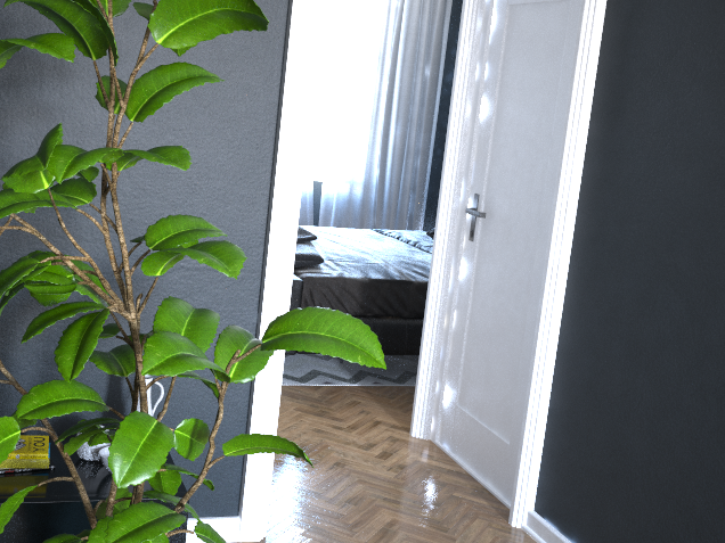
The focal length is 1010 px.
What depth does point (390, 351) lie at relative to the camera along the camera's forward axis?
18.1 ft

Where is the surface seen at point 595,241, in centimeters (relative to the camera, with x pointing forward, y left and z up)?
(357, -81, 10)

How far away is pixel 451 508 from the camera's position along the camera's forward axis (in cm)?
400

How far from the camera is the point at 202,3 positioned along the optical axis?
1.94 m

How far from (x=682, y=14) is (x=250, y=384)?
1.83 meters

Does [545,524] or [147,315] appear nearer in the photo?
[147,315]

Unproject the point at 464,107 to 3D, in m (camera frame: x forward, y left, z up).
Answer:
(4.48, -0.45, 0.73)

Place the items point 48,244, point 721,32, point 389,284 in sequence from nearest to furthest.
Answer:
point 48,244
point 721,32
point 389,284

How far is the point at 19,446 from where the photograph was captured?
9.51 feet

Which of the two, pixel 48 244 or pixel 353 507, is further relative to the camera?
pixel 353 507

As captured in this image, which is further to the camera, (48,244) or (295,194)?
(295,194)

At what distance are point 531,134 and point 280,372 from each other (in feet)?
4.72

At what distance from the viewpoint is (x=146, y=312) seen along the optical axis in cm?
324

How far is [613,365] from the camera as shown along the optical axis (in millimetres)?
3446

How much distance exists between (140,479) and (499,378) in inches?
97.1

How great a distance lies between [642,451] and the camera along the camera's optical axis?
3.29 metres

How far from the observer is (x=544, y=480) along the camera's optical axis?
3822 mm

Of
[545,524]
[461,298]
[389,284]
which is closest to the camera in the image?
[545,524]

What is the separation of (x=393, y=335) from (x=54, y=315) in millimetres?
3548

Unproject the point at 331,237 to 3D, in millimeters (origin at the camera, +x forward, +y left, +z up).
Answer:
(6423, 201, 218)

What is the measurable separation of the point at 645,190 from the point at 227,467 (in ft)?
5.47

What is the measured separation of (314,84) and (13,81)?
5144mm

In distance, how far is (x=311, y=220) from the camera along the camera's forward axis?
8.17m
